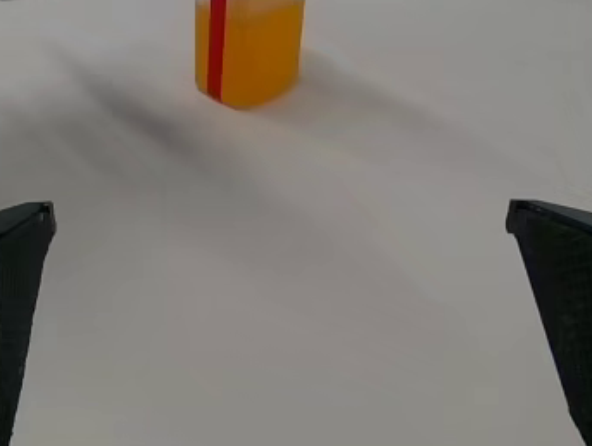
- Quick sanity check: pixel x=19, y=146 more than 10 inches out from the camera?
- yes
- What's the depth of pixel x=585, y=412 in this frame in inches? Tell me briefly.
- Roughly 3.6 inches.
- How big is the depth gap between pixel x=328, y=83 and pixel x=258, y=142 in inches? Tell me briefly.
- 2.2 inches more distance.
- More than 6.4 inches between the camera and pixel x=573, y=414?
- no
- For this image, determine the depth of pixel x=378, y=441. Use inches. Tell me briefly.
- Its depth is about 9.1 inches.
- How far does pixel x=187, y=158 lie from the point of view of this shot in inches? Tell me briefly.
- Around 13.8 inches.
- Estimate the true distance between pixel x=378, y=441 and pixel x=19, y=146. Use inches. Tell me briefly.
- It's about 9.1 inches.
